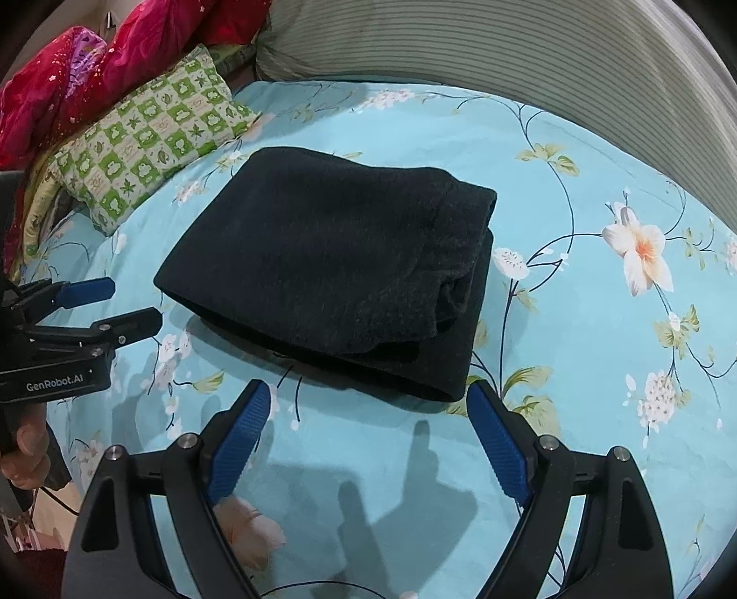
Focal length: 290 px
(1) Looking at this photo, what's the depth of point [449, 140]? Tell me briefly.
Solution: It's 27.5 cm away.
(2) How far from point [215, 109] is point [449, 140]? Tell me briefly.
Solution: Roughly 38.3 cm.
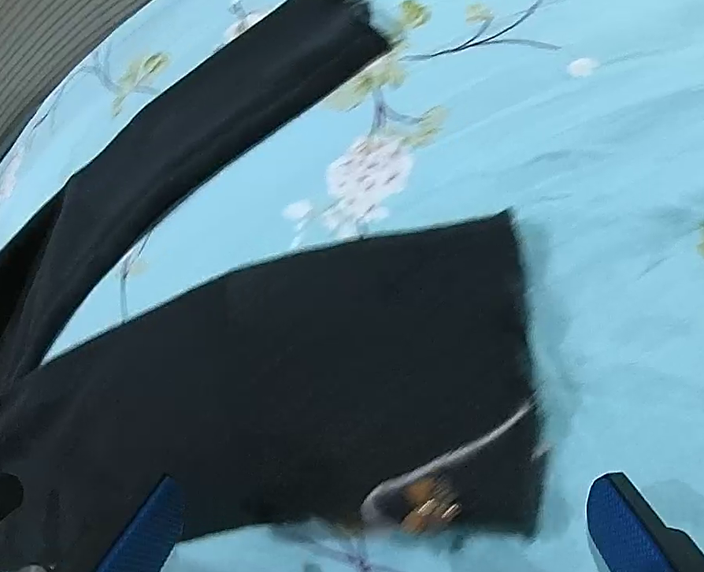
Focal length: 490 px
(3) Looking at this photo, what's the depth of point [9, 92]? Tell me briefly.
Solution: It's 43.0 cm away.
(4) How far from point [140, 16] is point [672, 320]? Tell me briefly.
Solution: Roughly 48.9 cm.
